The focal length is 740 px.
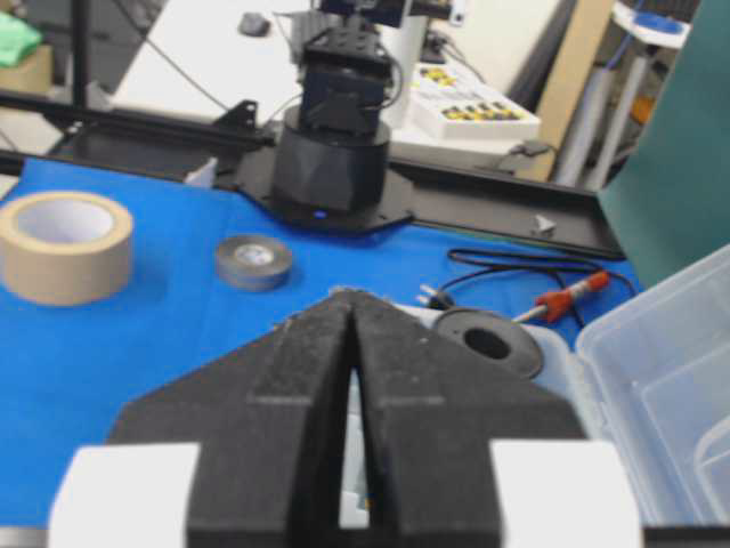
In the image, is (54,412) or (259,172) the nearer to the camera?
(54,412)

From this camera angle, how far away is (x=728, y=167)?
25.16 inches

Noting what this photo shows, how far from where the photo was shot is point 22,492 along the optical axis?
46.9 centimetres

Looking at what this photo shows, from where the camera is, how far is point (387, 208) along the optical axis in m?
0.83

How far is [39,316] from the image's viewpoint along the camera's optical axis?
0.62 metres

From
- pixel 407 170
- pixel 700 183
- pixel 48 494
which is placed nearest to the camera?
pixel 48 494

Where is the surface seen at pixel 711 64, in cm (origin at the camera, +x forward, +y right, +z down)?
(66.1, 31.3, -19.6)

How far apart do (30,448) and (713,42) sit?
64.6cm

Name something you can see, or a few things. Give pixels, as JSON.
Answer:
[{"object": "spool", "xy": [492, 339]}]

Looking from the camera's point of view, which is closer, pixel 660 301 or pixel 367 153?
pixel 660 301

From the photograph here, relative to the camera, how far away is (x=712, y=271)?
486 millimetres

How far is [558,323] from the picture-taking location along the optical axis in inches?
27.23

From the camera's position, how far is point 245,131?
1.01m

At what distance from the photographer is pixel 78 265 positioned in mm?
624

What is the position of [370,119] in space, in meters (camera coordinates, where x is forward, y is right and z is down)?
(0.755, 0.010, -0.168)

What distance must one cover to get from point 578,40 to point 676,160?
6.225ft

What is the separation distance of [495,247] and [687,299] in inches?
12.74

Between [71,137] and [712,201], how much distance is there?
0.78 metres
